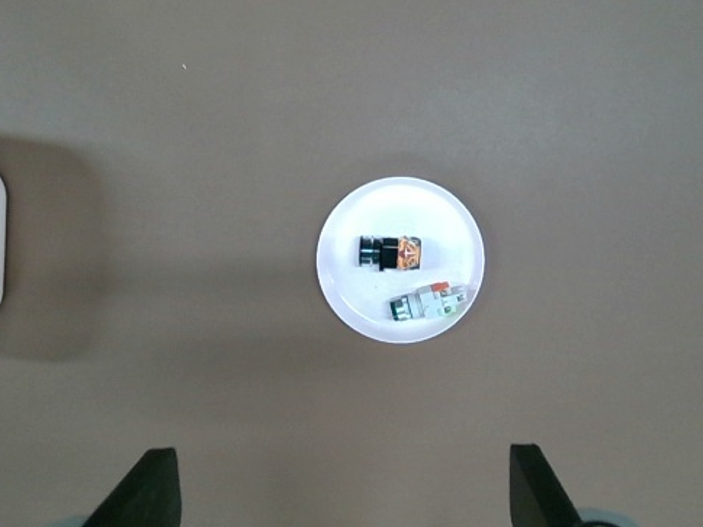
Work out how far the surface at [68, 41] is from the camera's viewpoint.
[a] 290 mm [b] 628 mm
[b] 628 mm
depth from camera for the surface at [472, 263]
[a] 231 mm [b] 620 mm [c] 1017 mm [d] 378 mm
[b] 620 mm
The surface at [313, 92] is how far from the camera?
[a] 616 mm [b] 323 mm [c] 170 mm
[a] 616 mm
Please verify whether the lens is less than 300 mm from the surface at [555, 160].
[a] No [b] Yes
[a] No
Is the separation between the surface at [482, 510] and the camera under 1200 mm?
[a] Yes [b] No
[a] Yes
